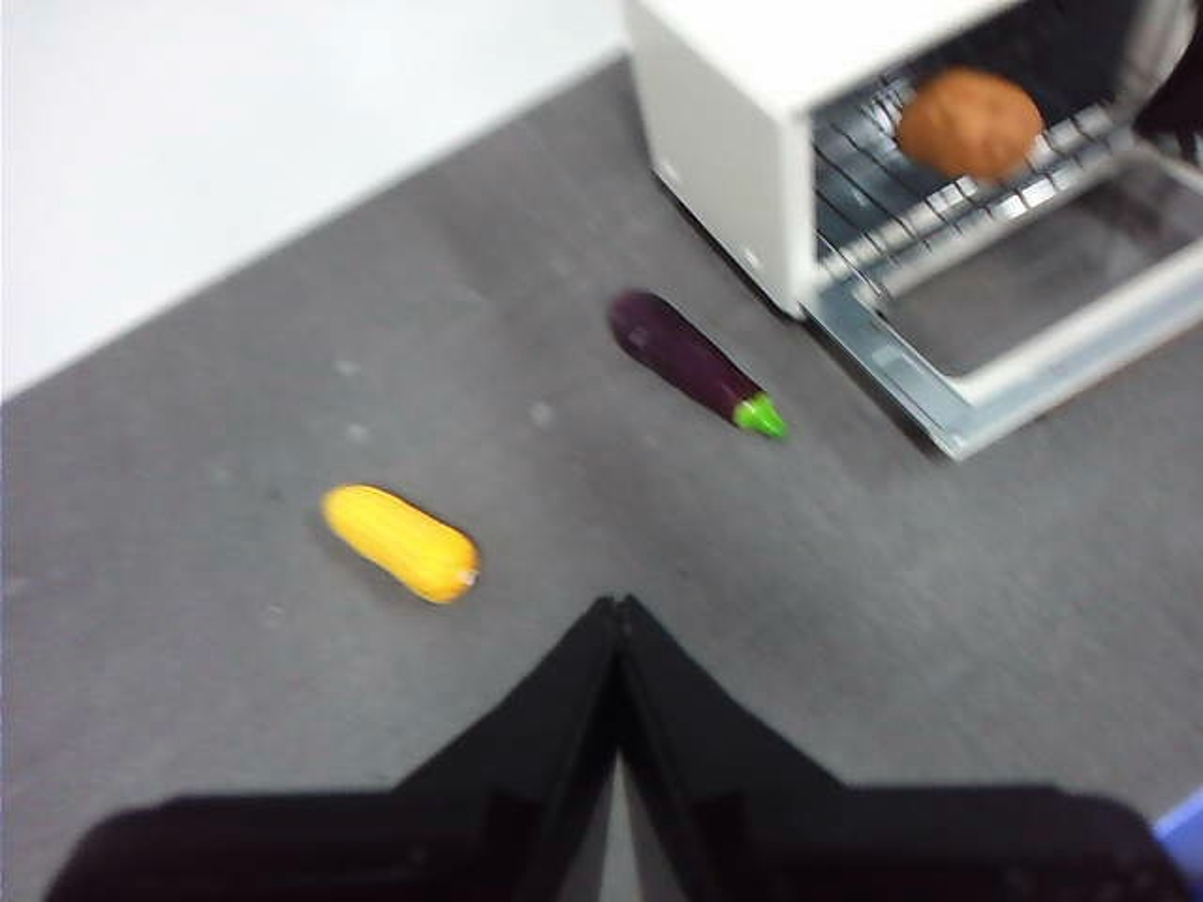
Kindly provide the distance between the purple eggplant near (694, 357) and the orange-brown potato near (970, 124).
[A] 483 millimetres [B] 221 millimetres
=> [B]
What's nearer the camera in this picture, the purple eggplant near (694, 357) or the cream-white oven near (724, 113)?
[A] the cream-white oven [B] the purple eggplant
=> [A]
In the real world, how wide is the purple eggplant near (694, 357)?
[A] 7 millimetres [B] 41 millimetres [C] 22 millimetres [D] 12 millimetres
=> [B]
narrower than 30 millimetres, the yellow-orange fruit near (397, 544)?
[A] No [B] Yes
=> [A]
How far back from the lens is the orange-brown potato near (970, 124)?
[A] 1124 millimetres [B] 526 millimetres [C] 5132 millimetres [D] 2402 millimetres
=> [B]
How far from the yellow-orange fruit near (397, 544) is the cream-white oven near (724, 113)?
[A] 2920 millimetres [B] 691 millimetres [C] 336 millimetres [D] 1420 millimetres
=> [C]
